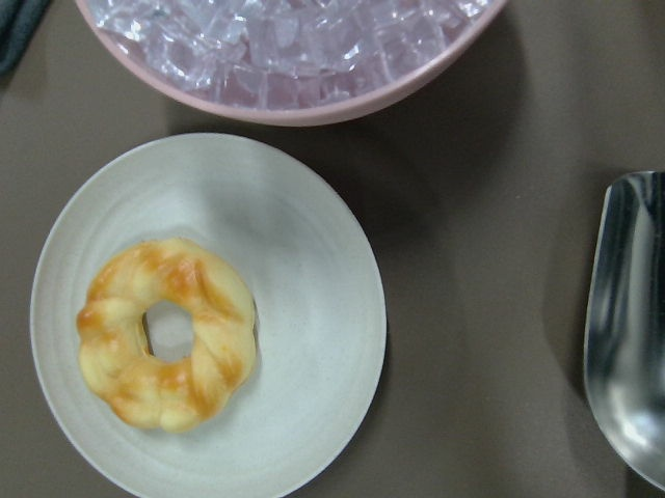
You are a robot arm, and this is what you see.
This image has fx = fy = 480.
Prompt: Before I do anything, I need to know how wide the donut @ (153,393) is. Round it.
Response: I'd say 0.10 m.

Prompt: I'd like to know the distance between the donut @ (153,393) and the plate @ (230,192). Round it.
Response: It's about 0.12 m.

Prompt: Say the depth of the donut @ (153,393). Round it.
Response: 0.26 m or so.

